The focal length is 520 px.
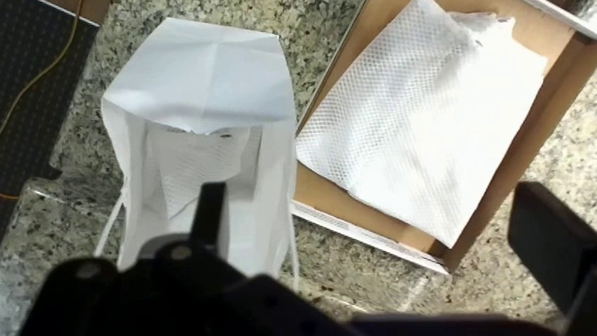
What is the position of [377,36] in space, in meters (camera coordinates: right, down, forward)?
(0.100, -0.167, 0.659)

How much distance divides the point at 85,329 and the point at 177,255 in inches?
1.06

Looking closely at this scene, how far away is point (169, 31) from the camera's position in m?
0.534

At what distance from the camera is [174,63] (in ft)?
1.381

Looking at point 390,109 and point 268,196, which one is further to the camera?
point 390,109

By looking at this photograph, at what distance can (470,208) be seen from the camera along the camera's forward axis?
77.7 cm

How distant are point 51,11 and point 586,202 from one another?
1340 millimetres

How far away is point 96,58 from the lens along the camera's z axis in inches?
26.15

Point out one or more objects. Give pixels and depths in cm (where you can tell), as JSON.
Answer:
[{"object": "top towel", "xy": [421, 116], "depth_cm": 69.6}, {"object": "paper bag", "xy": [204, 77], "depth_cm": 41.5}, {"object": "white towel", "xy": [198, 163]}]

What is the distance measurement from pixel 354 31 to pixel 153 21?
0.852 ft

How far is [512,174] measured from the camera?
2.559ft

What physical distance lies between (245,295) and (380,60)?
603 mm

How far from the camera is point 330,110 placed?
70.9 centimetres

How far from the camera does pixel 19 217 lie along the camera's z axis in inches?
24.48

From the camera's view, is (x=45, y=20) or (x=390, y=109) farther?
(x=45, y=20)

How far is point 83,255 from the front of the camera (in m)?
0.653

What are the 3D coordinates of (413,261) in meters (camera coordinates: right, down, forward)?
(0.180, 0.146, 0.836)

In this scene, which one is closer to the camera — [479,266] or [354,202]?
[354,202]
